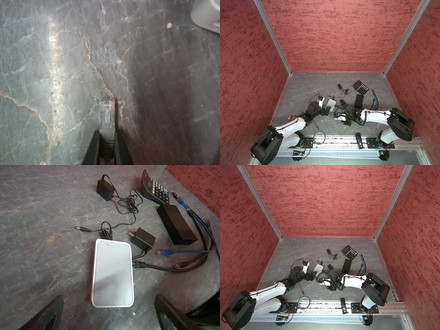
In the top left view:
Calculate the distance from the point at (102, 68) to the point at (78, 161).
a. 29 millimeters b. 48 millimeters c. 79 millimeters
-> c
Can you tell how far the point at (83, 118) is from the camera?
a. 66 millimeters b. 99 millimeters c. 29 millimeters d. 44 millimeters
-> b
The point at (45, 17) — depth?
a. 91 millimeters b. 46 millimeters
-> a
Estimate how far from the lens the point at (144, 74) is.
a. 194 millimeters b. 101 millimeters c. 53 millimeters d. 373 millimeters
-> b
Please identify which of the point at (202, 153) and the point at (46, 2) is nearest the camera.
a. the point at (202, 153) b. the point at (46, 2)
-> b
